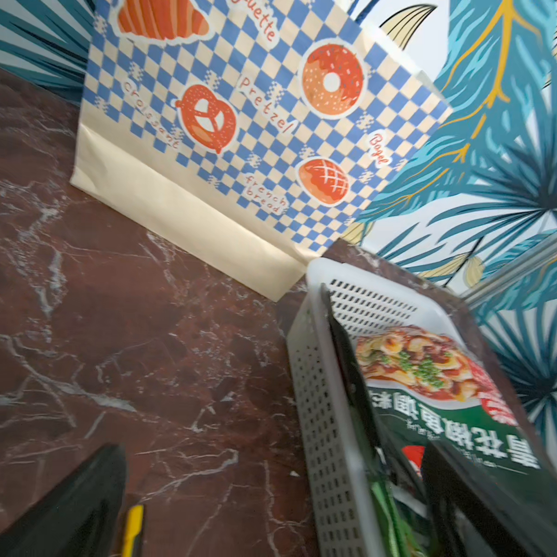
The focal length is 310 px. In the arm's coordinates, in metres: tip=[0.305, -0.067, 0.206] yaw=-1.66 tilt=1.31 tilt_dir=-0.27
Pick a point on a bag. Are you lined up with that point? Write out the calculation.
Bag: pixel (254, 117)
Spot straight below the gripper: (122, 536)
Gap right in the picture ≈ -0.017 m (measured parallel to the ground, though from here the point appears right of the landing spot)
Gap up in the picture ≈ 0.243 m
Picture right, in the arm's axes = (cos(yaw), sin(yaw)) = (cos(-1.66), sin(-1.66)) = (-0.089, -0.996)
Picture up, in the arm's axes = (-sin(yaw), cos(yaw)) = (0.996, -0.089)
Move = gap right · picture right + gap up · picture up = -0.017 · (-0.089, -0.996) + 0.243 · (0.996, -0.089) = (0.244, -0.005) m
Goal = tip + move = (0.305, -0.067) + (0.244, -0.005) = (0.549, -0.072) m
Length of the move = √(0.244² + (-0.005)²) = 0.244 m
Lined up (within 0.02 m)? 0.244 ≥ 0.02, so no
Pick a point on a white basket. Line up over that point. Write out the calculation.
White basket: pixel (374, 304)
Spot straight below the gripper: (122, 536)
Gap right in the picture ≈ 0.228 m
Gap up in the picture ≈ 0.234 m
Picture right, in the arm's axes = (cos(yaw), sin(yaw)) = (cos(-1.66), sin(-1.66)) = (-0.089, -0.996)
Picture up, in the arm's axes = (-sin(yaw), cos(yaw)) = (0.996, -0.089)
Move = gap right · picture right + gap up · picture up = 0.228 · (-0.089, -0.996) + 0.234 · (0.996, -0.089) = (0.213, -0.248) m
Goal = tip + move = (0.305, -0.067) + (0.213, -0.248) = (0.518, -0.315) m
Length of the move = √(0.213² + (-0.248)²) = 0.327 m
Lined up before the move (within 0.02 m)? 0.327 ≥ 0.02, so no
